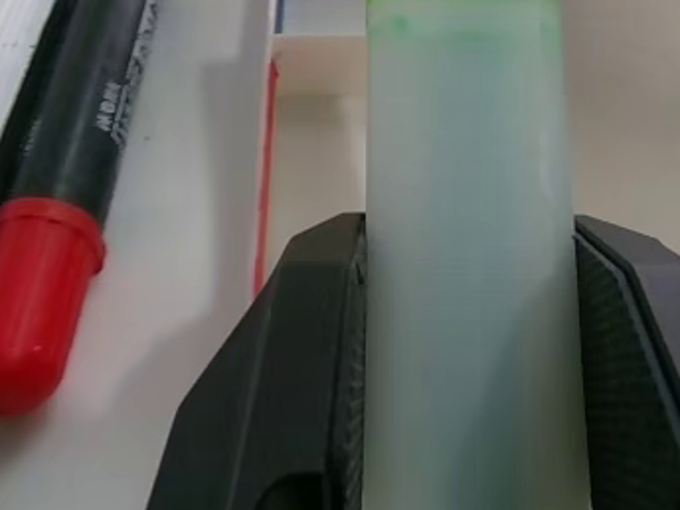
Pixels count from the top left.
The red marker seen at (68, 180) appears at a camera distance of 5.7 inches.
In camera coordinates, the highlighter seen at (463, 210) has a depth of 3.4 inches.
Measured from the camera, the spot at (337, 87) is 6.6 inches away.
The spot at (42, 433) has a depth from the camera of 5.3 inches.
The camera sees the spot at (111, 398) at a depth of 5.4 inches.
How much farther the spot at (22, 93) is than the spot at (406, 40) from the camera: 2.6 inches.
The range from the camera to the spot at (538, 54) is 3.6 inches.
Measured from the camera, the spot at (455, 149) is 3.5 inches away.
